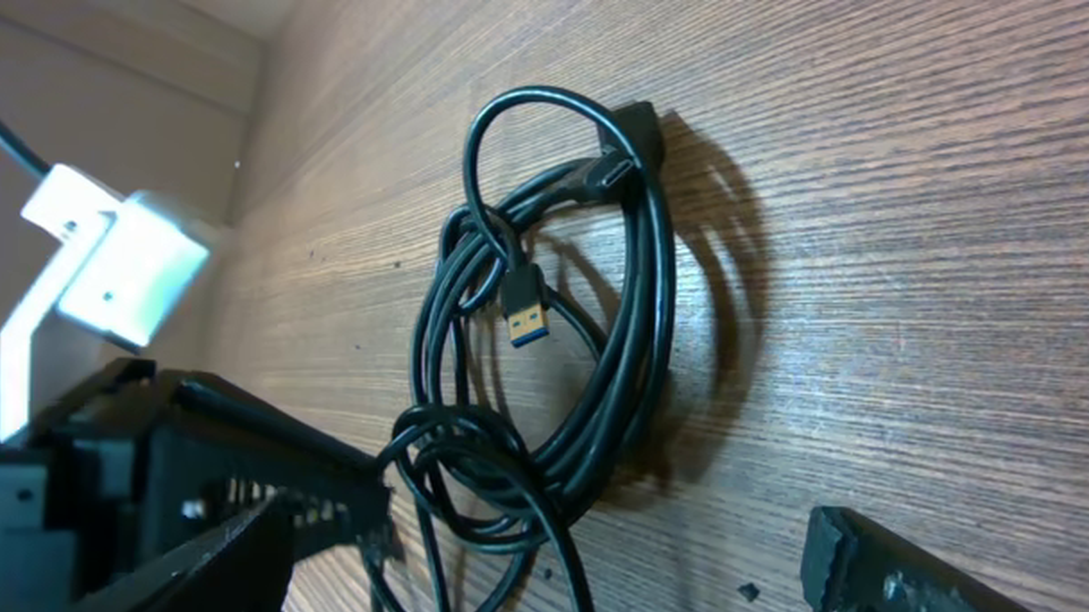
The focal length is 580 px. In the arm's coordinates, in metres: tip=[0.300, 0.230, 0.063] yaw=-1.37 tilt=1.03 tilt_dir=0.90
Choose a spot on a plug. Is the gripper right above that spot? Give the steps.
Plug: pixel (522, 285)
Spot straight below the gripper: (780, 520)
Error right in the image ~ -0.066 m
Error up in the image ~ 0.072 m
Image right, in the arm's axes = (cos(yaw), sin(yaw)) = (cos(-1.37), sin(-1.37)) = (0.199, -0.980)
Image up, in the arm's axes = (-sin(yaw), cos(yaw)) = (0.980, 0.199)
Move = error right * image right + error up * image up = -0.066 * (0.199, -0.980) + 0.072 * (0.980, 0.199) = (0.057, 0.079) m
Target = tip + move = (0.300, 0.230) + (0.057, 0.079) = (0.357, 0.309) m
Distance to move = sqrt(0.057**2 + 0.079**2) = 0.097 m
Lined up (within 0.02 m)? 0.097 >= 0.02, so no
